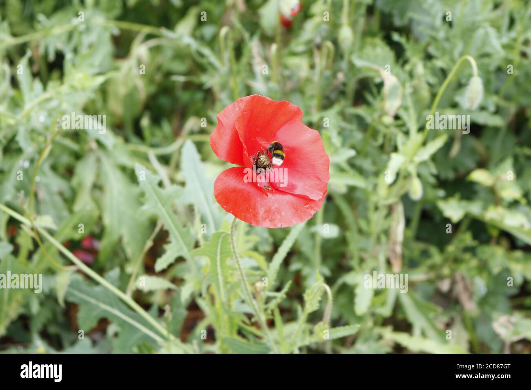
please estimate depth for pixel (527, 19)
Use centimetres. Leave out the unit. 66.3
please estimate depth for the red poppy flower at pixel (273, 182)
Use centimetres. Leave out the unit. 45.6
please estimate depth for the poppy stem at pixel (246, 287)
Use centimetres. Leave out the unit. 49.6
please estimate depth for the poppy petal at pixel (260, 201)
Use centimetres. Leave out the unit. 43.9
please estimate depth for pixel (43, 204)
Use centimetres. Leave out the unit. 67.6
